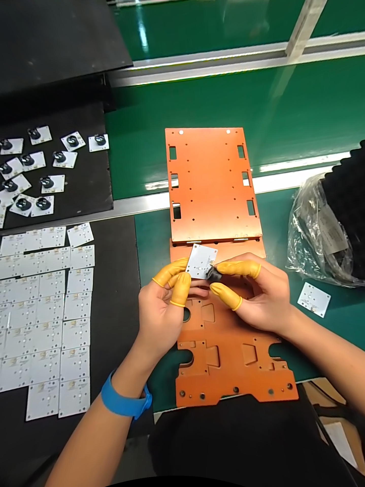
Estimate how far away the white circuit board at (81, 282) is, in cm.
31.1
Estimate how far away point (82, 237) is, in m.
0.344
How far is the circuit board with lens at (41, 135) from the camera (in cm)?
41.3
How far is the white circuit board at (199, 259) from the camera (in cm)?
23.2
